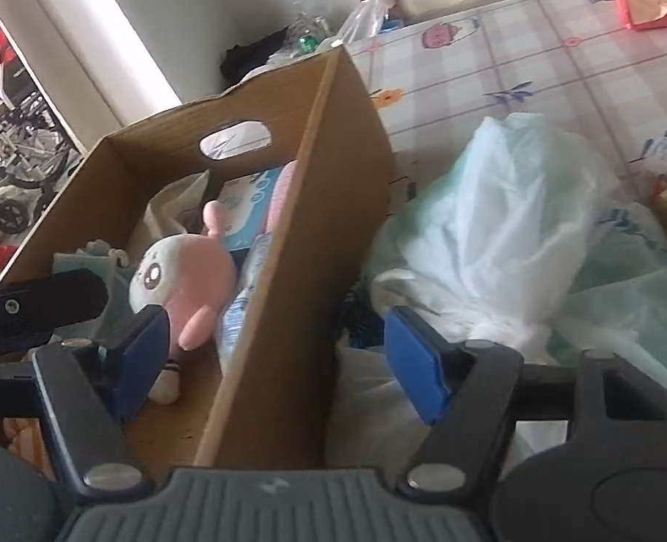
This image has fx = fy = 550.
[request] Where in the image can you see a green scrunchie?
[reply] This photo doesn't show any green scrunchie.
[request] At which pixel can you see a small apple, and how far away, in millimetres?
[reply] I'd need a view that shows the small apple, and this one doesn't.
